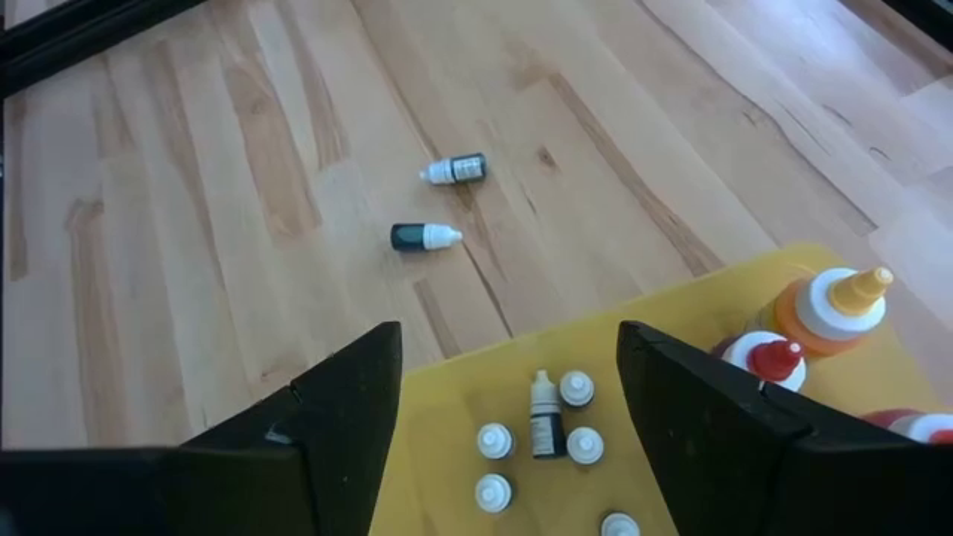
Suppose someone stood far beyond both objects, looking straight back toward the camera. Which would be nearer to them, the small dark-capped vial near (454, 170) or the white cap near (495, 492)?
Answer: the small dark-capped vial
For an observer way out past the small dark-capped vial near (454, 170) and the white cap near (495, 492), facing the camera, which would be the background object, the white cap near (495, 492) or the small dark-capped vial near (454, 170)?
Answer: the white cap
